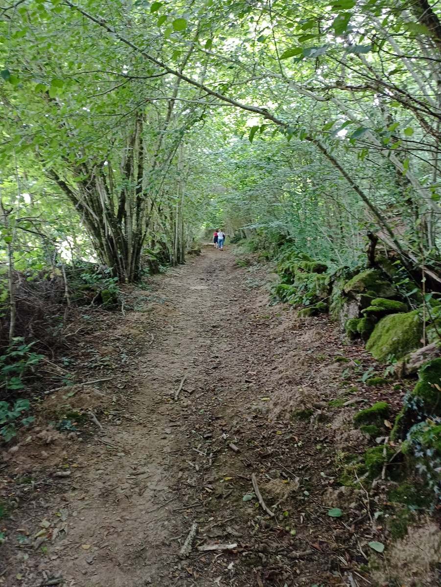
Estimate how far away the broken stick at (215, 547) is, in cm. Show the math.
Endpoints: (197, 548), (237, 547)
Physical size ≈ 31.5 cm
Apparent size = √((237 - 197)² + (548 - 547)²) = 40 px
Focal length ≈ 340 px
Depth = focal length × physical size / apparent size = 340 × 31.5 / 40 = 267.8 cm
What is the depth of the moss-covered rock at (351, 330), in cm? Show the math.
Endpoints: (353, 318), (352, 340)
Physical size ≈ 34.9 cm
Apparent size = √((353 - 352)² + (340 - 318)²) = 22 px
Depth = focal length × physical size / apparent size = 340 × 34.9 / 22 = 539.4 cm
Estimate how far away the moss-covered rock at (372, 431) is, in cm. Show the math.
Endpoints: (362, 425), (380, 436)
Physical size ≈ 20.4 cm
Apparent size = √((380 - 362)² + (436 - 425)²) = 21 px
Depth = focal length × physical size / apparent size = 340 × 20.4 / 21 = 330.3 cm
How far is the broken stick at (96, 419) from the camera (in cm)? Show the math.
Endpoints: (89, 411), (102, 430)
Physical size ≈ 28.0 cm
Apparent size = √((102 - 89)² + (430 - 411)²) = 23 px
Depth = focal length × physical size / apparent size = 340 × 28.0 / 23 = 413.9 cm
